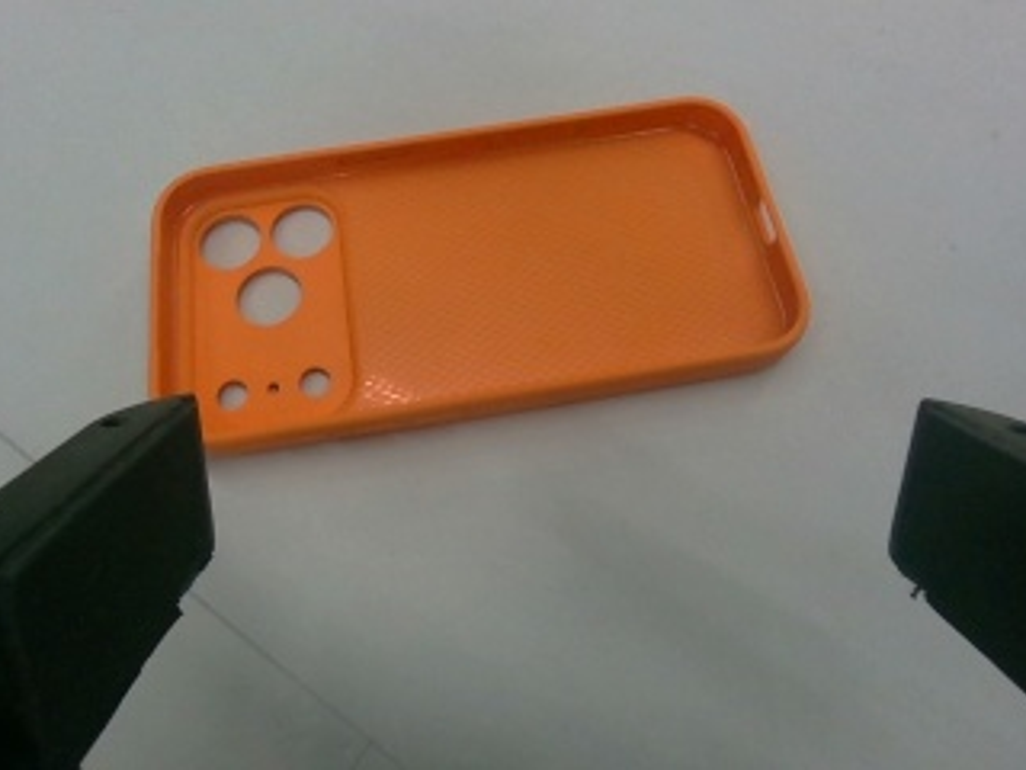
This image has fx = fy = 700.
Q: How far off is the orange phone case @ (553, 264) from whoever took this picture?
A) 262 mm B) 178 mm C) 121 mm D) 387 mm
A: B) 178 mm
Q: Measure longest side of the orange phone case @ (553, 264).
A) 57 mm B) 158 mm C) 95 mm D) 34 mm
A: B) 158 mm
